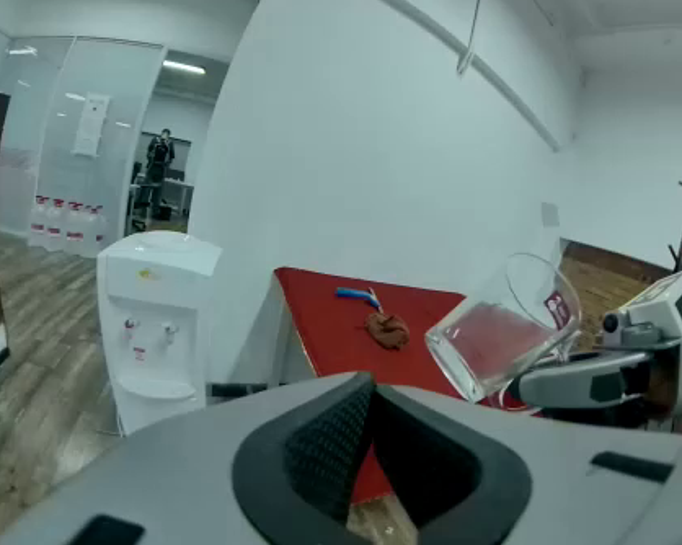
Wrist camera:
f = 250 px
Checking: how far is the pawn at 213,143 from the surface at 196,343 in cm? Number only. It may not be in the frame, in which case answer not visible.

not visible

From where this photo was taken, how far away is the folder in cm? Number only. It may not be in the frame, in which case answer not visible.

not visible

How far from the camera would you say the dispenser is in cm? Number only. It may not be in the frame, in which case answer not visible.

60.2

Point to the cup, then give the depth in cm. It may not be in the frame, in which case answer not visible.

511,332, 13.4 cm

